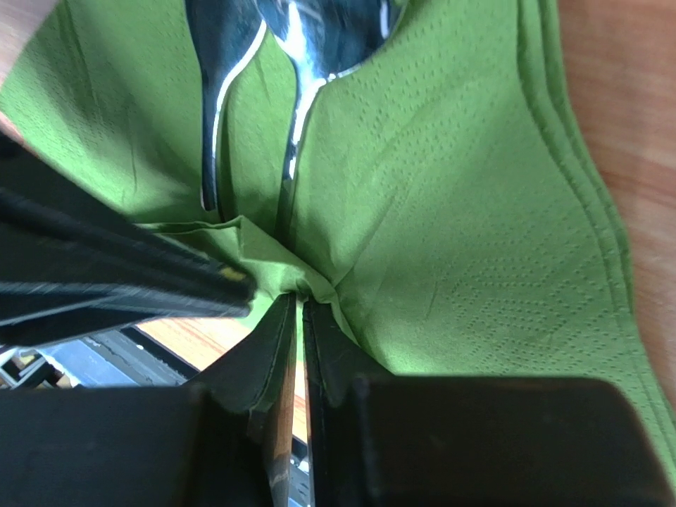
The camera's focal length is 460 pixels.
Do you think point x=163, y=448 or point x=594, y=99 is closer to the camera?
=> Point x=163, y=448 is nearer the lens.
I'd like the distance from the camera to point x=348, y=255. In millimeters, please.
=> 125 millimeters.
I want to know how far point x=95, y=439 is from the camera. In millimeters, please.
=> It's 30 millimeters away.
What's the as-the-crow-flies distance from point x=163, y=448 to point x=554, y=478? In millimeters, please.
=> Around 26 millimeters.
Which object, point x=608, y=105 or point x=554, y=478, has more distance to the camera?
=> Point x=608, y=105, by depth.
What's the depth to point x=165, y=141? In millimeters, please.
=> Close to 138 millimeters.
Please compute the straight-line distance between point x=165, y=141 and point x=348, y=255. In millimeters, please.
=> Roughly 68 millimeters in a straight line.
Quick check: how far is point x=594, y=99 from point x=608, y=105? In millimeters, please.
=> They're about 2 millimeters apart.
